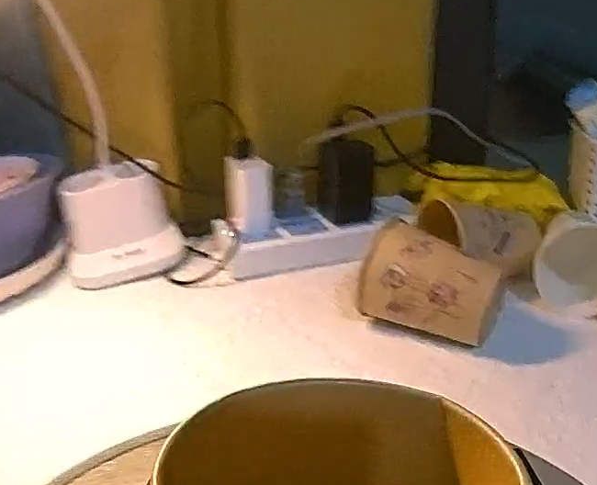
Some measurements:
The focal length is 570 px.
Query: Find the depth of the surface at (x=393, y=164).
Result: Somewhere near 51.6 centimetres.
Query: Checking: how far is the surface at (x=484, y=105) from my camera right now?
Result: Maybe 53.8 centimetres.
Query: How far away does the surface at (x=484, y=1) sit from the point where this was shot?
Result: I'd say 49.5 centimetres.
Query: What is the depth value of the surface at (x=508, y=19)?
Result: The depth is 51.1 centimetres.
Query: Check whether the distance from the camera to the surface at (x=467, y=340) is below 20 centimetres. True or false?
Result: false
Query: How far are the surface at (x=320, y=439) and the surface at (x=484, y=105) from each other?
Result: About 49.3 centimetres apart.
